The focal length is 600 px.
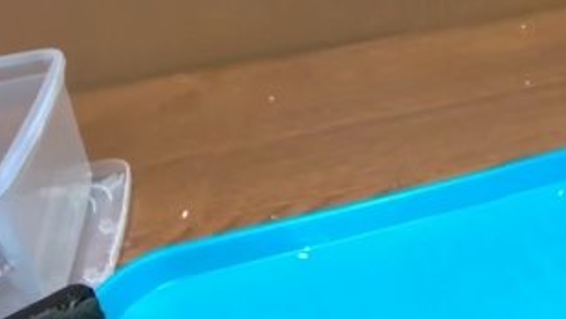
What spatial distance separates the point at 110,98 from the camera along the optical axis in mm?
597

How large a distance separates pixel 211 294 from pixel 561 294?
0.190 metres

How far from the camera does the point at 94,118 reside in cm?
56.9

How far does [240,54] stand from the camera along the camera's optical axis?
61.4 cm

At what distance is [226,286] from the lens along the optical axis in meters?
0.352

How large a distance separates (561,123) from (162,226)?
0.970ft

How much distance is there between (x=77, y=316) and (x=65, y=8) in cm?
54.3

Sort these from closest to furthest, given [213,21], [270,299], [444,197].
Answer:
1. [270,299]
2. [444,197]
3. [213,21]

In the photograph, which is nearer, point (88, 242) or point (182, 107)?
point (88, 242)

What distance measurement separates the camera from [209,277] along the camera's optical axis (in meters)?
0.361

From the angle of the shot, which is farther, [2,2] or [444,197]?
[2,2]

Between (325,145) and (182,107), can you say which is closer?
(325,145)

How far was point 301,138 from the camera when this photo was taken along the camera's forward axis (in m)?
0.474

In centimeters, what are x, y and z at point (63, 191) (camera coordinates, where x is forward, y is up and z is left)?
(38.2, -1.8, 12.7)

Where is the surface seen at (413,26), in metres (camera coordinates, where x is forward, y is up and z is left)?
(0.604, 0.139, -0.136)

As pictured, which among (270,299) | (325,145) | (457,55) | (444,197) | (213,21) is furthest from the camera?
(213,21)

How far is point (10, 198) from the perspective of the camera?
0.966ft

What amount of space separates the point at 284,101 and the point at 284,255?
7.74 inches

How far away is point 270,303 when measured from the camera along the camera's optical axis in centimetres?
33.3

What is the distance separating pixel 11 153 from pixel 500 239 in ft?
0.852

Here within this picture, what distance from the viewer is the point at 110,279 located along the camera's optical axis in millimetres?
352

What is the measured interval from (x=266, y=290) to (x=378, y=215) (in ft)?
0.263

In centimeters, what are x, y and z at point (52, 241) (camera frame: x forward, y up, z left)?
(34.8, -4.2, 12.0)
